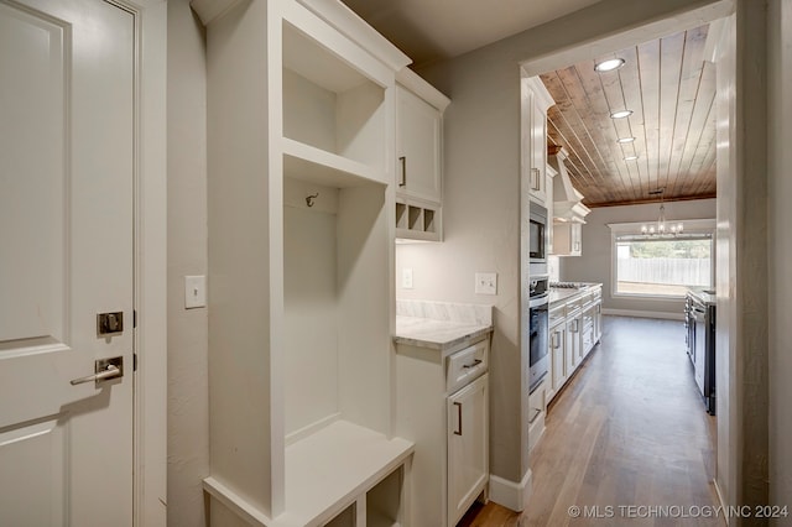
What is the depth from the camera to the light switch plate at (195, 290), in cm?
132.7
